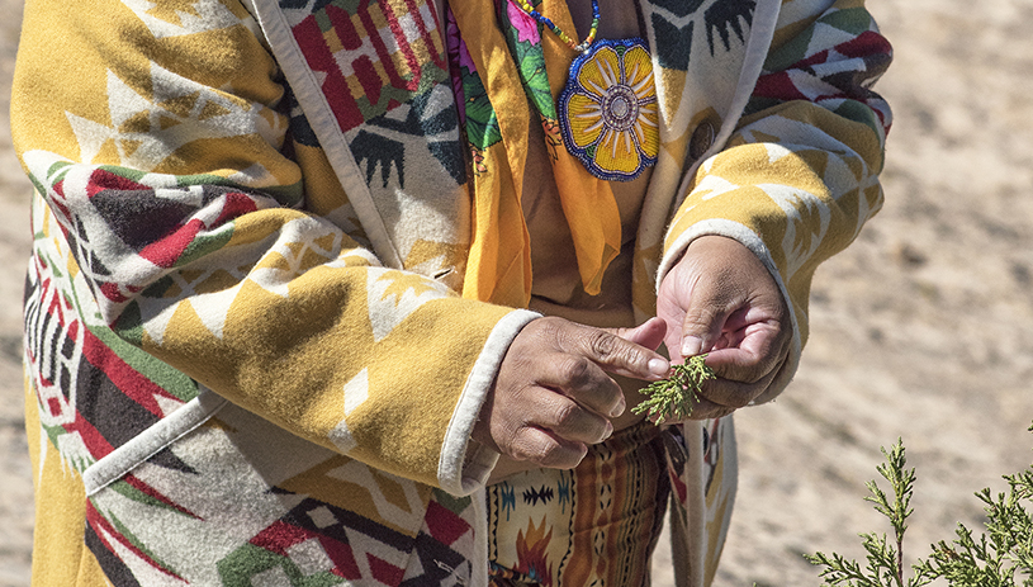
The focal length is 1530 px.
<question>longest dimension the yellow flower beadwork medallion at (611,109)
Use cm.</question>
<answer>11.6</answer>
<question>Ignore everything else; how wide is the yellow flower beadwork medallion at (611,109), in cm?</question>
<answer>8.0</answer>
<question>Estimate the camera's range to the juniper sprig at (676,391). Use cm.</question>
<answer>107.9</answer>
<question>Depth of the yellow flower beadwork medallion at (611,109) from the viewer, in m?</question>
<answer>1.258</answer>
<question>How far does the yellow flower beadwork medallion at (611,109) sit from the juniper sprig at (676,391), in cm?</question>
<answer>28.6</answer>
